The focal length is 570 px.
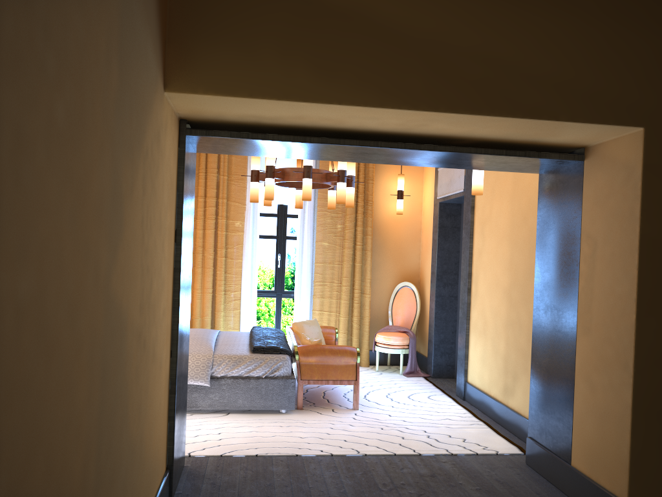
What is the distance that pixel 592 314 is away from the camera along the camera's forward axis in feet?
11.3

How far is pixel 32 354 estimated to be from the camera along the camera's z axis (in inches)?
47.9

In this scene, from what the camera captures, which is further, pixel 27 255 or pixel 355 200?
pixel 355 200

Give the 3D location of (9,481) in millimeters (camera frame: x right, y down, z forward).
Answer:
(-630, 433, 1123)

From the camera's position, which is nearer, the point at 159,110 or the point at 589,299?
the point at 159,110

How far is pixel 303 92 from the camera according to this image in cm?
281

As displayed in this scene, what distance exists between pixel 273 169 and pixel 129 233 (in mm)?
3311

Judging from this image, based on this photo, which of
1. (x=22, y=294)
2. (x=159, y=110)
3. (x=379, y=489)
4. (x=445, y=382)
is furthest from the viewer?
(x=445, y=382)

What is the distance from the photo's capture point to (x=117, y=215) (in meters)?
1.91

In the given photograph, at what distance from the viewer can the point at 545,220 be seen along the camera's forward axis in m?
4.04

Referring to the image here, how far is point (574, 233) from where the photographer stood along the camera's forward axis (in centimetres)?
367

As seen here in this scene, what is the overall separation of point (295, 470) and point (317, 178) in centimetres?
272

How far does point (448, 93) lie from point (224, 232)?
4.82m

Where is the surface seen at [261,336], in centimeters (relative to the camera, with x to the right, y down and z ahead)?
(-70, 76, 579)

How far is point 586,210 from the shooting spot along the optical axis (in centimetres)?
356

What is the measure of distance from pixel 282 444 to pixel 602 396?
7.45ft

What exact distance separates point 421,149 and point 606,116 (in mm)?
1012

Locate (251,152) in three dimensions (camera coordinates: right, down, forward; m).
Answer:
(-0.52, -0.71, 3.75)

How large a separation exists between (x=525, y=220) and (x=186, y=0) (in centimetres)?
326

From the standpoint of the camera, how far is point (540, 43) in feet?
9.73

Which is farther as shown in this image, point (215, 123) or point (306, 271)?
point (306, 271)

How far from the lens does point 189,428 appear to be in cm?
464

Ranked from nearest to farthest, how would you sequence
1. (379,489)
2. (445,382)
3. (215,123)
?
(215,123) → (379,489) → (445,382)
